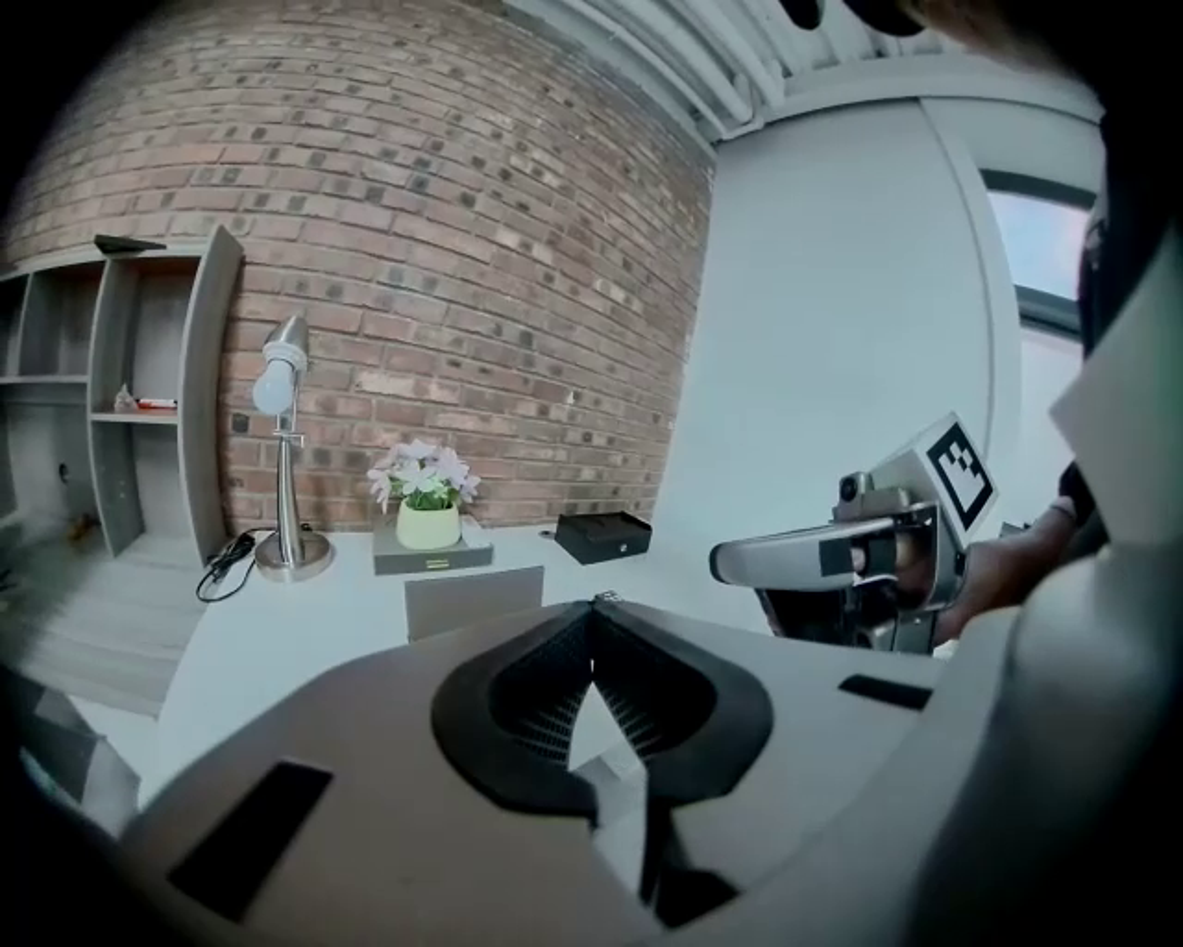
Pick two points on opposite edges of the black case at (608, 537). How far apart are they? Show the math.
Physical size: about 26.8 cm
Edges: (557, 541), (651, 535)
Size in the image = sqrt((651 - 557)^2 + (541 - 535)^2) = 94 px
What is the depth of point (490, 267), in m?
0.567
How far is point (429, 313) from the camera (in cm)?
52.3
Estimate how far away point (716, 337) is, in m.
1.003
